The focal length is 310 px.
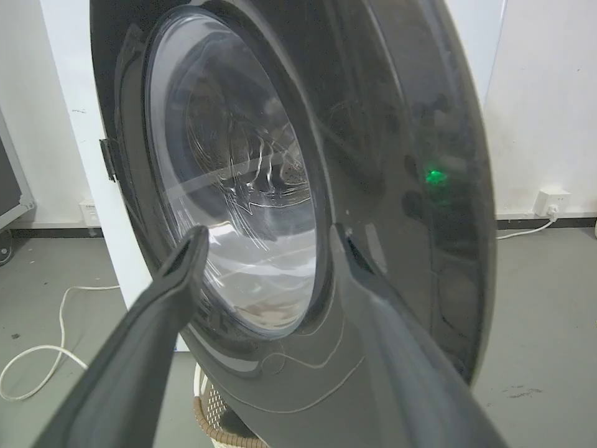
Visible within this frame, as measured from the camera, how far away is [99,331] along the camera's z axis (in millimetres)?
728

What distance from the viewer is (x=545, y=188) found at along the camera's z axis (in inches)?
43.75

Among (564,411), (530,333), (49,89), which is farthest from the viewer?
(49,89)

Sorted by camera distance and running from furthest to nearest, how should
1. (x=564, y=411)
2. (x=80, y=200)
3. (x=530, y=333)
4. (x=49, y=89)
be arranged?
(x=80, y=200) → (x=49, y=89) → (x=530, y=333) → (x=564, y=411)

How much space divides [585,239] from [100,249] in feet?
5.752

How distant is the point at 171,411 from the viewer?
1.837 ft

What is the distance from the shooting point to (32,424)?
52.6cm

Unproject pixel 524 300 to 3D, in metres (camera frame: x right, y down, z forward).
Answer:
(0.613, 0.208, 0.855)

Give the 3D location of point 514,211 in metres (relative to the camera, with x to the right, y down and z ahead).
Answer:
(0.790, -0.044, 1.151)

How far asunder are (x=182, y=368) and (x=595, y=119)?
1429mm

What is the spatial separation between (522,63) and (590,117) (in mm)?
327

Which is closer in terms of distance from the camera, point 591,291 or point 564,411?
point 564,411

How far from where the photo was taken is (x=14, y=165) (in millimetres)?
959

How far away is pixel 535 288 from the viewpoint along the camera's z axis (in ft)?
2.937

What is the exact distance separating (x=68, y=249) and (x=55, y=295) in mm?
283

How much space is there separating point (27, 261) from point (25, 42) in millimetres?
722

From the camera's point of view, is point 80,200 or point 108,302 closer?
point 108,302

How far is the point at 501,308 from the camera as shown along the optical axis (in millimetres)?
827

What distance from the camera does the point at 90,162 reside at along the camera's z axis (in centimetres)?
44.0

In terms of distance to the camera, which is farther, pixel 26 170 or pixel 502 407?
pixel 26 170

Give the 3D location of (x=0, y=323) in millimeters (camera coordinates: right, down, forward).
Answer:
(-808, 272, 743)

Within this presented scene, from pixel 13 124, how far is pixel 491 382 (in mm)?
1535

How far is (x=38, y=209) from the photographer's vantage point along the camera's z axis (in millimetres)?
1065
